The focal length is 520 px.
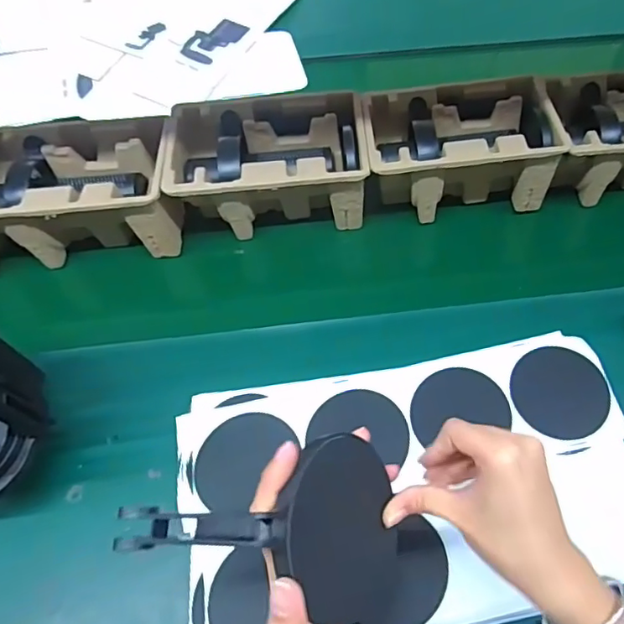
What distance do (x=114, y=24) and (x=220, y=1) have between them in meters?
0.181

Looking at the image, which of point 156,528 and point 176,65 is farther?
point 176,65

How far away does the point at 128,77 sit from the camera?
2.725 feet

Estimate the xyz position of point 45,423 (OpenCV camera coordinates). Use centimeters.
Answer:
(-23.2, 9.9, 51.1)

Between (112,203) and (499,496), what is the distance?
0.483 m

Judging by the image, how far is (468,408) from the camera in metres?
0.484

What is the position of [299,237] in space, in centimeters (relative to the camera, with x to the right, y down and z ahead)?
(-1.3, -9.7, 68.8)

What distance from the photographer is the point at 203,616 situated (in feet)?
1.452

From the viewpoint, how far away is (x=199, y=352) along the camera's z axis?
0.705 m

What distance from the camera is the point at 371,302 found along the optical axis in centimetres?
72.0

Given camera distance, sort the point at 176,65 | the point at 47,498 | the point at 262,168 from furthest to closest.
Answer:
the point at 176,65 > the point at 262,168 > the point at 47,498

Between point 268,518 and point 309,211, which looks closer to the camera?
point 268,518

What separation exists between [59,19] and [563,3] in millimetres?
1028

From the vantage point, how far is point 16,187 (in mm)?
622

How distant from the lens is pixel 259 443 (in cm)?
49.8

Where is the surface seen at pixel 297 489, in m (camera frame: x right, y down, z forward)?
(-0.006, 0.091, 0.275)

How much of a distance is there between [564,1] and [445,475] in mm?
1220

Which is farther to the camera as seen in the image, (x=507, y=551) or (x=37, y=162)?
(x=37, y=162)

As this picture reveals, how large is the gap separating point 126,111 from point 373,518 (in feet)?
2.337

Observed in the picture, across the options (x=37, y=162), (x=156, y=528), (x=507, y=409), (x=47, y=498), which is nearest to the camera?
(x=156, y=528)

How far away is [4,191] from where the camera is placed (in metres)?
0.621

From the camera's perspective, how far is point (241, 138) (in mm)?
625

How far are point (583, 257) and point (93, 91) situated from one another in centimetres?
74.7
